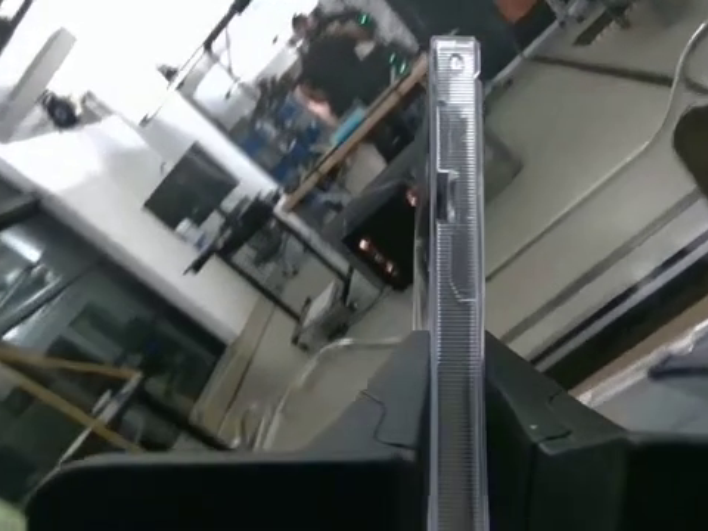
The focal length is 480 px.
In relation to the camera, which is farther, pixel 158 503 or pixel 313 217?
pixel 313 217

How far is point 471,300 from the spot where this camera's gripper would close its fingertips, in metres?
0.02

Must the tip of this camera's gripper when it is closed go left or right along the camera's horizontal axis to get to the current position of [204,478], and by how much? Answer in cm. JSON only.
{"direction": "left", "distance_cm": 3.2}

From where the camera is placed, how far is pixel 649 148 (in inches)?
76.49

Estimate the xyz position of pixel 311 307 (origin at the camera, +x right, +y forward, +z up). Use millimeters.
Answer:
(-303, 3599, -313)

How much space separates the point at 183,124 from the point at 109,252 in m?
1.27

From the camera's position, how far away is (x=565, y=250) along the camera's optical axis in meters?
1.94

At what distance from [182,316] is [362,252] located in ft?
7.60

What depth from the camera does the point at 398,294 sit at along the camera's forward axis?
2.98 meters

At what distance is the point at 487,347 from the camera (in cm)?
8.9

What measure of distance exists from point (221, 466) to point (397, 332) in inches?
103.75

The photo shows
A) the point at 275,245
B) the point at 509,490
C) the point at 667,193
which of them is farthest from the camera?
the point at 275,245

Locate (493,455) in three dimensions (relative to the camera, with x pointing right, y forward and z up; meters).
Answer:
(0.022, 0.072, -0.030)

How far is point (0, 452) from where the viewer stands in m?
3.23

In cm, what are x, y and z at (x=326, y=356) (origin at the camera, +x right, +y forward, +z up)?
(-17.2, 318.5, -60.0)

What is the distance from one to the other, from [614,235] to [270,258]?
102.90 inches

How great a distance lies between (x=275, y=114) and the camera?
3.64m

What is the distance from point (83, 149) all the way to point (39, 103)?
53.5 cm

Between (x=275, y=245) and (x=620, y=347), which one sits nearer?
(x=620, y=347)

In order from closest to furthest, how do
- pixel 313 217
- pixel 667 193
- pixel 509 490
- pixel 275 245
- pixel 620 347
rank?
pixel 509 490 → pixel 620 347 → pixel 667 193 → pixel 313 217 → pixel 275 245

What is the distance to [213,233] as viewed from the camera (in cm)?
349.2

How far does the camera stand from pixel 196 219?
11.377 feet

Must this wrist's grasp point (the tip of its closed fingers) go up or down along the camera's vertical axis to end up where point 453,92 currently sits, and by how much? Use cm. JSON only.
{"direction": "up", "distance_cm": 5.4}

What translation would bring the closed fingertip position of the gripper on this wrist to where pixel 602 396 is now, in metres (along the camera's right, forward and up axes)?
(0.095, 0.104, -0.042)

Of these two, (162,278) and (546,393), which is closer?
(546,393)

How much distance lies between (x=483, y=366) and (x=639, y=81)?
2940 millimetres

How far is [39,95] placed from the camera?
415.2 centimetres
